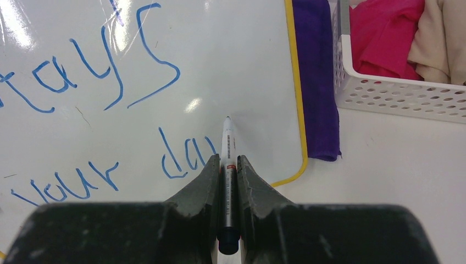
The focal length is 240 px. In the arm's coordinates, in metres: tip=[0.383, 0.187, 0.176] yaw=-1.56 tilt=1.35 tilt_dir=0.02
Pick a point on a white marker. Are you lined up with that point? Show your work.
White marker: at (227, 165)
Going straight down, the gripper lands at: (229, 159)
Gap right in the picture ~ 0.001 m
Gap up in the picture ~ -0.010 m
Picture right, in the arm's axes = (cos(yaw), sin(yaw)) = (cos(-1.56), sin(-1.56)) = (0.011, -1.000)
Picture up, in the arm's axes = (-sin(yaw), cos(yaw)) = (1.000, 0.011)
Move = gap right * picture right + gap up * picture up = 0.001 * (0.011, -1.000) + (-0.010) * (1.000, 0.011) = (-0.010, -0.001) m
Goal = tip + move = (0.383, 0.187) + (-0.010, -0.001) = (0.373, 0.186) m
Distance to move = sqrt((-0.010)**2 + (-0.001)**2) = 0.010 m
Lined up (within 0.02 m)? 0.010 < 0.02, so yes
